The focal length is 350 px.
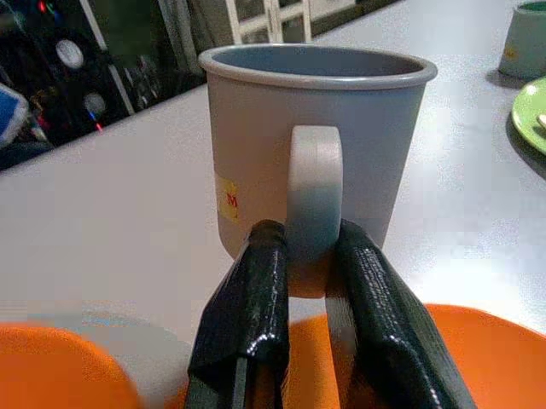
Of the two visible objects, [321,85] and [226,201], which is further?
[226,201]

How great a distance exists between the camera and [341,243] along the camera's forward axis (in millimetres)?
81

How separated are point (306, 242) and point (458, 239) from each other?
0.221m

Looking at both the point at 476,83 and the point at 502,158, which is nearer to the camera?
the point at 502,158

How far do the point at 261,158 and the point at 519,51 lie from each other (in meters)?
0.470

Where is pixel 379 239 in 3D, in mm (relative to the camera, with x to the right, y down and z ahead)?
(42, 14, 140)

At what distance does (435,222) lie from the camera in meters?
0.278

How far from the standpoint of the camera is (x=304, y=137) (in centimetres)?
9.0

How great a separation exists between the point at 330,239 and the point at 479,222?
0.237 meters

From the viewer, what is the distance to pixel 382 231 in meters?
0.139

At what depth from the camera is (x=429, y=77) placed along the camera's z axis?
109 millimetres

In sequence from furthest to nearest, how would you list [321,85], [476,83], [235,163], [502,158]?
[476,83] → [502,158] → [235,163] → [321,85]

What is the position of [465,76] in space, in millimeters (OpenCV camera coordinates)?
(256, -174, 468)

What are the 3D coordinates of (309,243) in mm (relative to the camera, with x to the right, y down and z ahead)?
(8, 9, 84)

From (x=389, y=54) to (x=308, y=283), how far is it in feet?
0.338

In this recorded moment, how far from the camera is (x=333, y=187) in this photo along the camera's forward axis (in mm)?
80

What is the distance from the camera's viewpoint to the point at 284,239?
0.085m

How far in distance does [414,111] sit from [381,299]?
0.076m

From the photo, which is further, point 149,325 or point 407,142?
point 149,325

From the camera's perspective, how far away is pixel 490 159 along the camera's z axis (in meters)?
0.326

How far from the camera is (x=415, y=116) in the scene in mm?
119

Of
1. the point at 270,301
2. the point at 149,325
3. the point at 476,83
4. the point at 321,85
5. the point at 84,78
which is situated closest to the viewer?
the point at 270,301

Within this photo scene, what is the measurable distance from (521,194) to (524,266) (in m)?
0.080
